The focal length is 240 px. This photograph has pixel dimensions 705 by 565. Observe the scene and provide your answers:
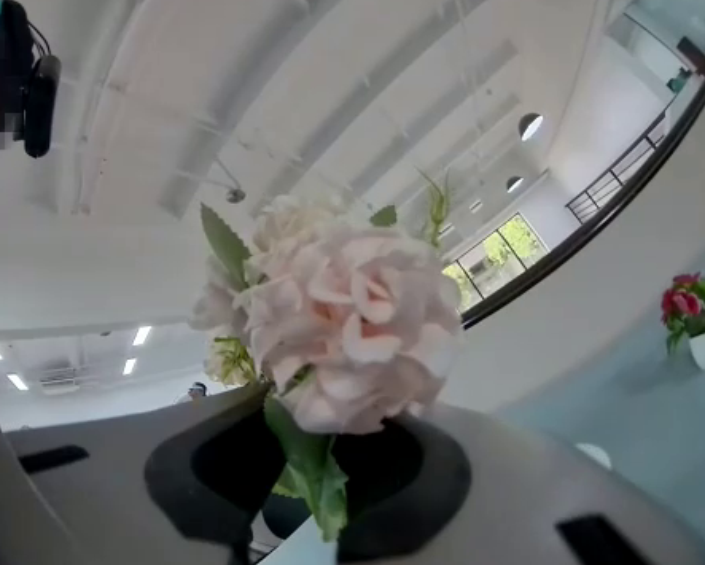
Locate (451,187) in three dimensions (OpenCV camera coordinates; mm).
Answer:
(2561, -2367, 5741)

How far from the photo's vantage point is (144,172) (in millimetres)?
1878

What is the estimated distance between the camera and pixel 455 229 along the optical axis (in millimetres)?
6434

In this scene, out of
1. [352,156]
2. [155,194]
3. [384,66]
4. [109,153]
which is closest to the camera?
[109,153]

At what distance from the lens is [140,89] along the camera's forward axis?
1154 mm

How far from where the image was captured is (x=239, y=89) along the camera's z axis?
1820 mm

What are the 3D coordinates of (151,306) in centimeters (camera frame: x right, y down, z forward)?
(-212.4, 30.3, 206.0)

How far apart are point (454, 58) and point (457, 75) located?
422 millimetres

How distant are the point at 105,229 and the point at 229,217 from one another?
6.061 feet

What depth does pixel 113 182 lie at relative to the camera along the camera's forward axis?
65.31 inches

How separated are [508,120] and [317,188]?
4.726m

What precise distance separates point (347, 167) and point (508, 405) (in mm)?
4196

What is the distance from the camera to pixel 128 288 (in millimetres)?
1896

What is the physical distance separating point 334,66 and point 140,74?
2.095 m

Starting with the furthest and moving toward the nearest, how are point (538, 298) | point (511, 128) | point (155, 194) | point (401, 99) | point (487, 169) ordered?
1. point (487, 169)
2. point (511, 128)
3. point (401, 99)
4. point (155, 194)
5. point (538, 298)

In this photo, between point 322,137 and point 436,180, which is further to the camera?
point 436,180

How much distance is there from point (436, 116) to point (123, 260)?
203.82 inches

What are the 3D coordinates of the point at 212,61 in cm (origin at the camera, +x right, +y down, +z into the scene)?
(-118.6, -197.2, 140.2)

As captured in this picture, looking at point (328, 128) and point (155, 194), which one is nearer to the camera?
point (155, 194)

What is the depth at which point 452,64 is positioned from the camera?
9.461 feet

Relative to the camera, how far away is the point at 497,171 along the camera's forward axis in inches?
215.46

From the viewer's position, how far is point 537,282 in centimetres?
54.3
